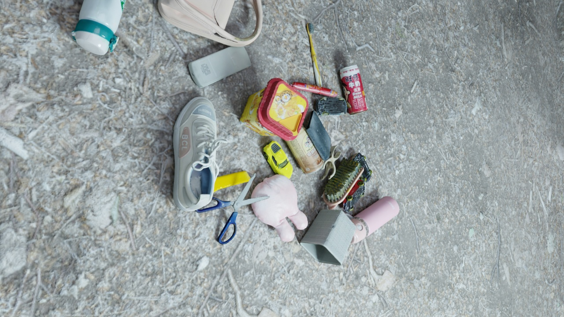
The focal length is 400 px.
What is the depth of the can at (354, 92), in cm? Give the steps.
Edge pixels: (348, 66), (359, 112)
Actual size parallel to the image plane ≈ 13.3 cm
Apparent size = sqrt((359 - 348)^2 + (112 - 66)^2) = 47 px
Distance from the camera = focal length * actual size / apparent size = 400 * 13.3 / 47 = 113.2 cm
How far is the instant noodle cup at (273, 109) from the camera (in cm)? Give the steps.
Edge pixels: (249, 96), (302, 126)
Actual size parallel to the image plane ≈ 13.7 cm
Apparent size = sqrt((302 - 249)^2 + (126 - 96)^2) = 61 px
Distance from the camera = focal length * actual size / apparent size = 400 * 13.7 / 61 = 89.8 cm
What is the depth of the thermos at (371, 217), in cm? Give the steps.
Edge pixels: (351, 241), (399, 208)
Actual size parallel to the image plane ≈ 16.4 cm
Apparent size = sqrt((399 - 351)^2 + (241 - 208)^2) = 58 px
Distance from the camera = focal length * actual size / apparent size = 400 * 16.4 / 58 = 113.1 cm
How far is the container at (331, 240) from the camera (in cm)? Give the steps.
Edge pixels: (345, 213), (315, 259)
Actual size parallel to the image plane ≈ 13.9 cm
Apparent size = sqrt((345 - 315)^2 + (259 - 213)^2) = 55 px
Distance from the camera = focal length * actual size / apparent size = 400 * 13.9 / 55 = 101.1 cm
